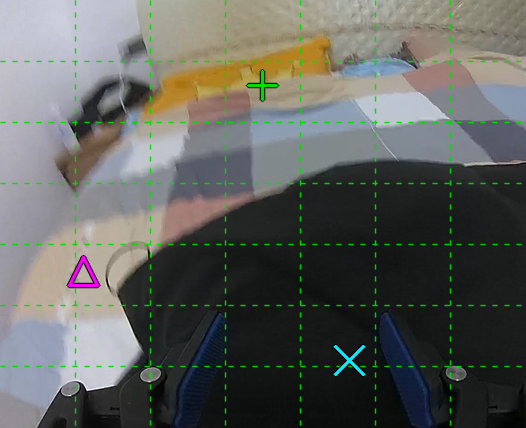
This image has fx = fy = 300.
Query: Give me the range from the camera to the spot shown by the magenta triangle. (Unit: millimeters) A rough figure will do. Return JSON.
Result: {"estimate_mm": 470}
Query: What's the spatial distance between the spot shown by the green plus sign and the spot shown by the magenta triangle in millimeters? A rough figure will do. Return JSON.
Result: {"estimate_mm": 606}
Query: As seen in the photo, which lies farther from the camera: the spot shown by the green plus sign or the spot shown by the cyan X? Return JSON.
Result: {"estimate": "spot shown by the green plus sign"}
